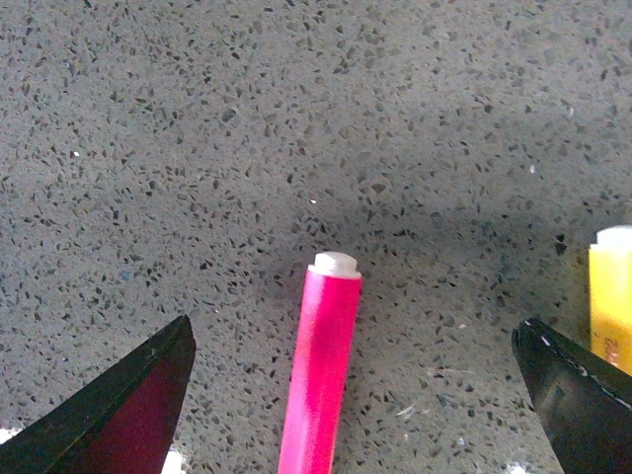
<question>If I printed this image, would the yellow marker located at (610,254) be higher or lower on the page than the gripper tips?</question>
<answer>higher</answer>
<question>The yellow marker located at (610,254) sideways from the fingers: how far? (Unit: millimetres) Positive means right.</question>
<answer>67</answer>
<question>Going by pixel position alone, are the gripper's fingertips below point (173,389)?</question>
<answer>no</answer>
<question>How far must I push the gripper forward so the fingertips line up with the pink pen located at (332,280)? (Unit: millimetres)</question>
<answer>12</answer>
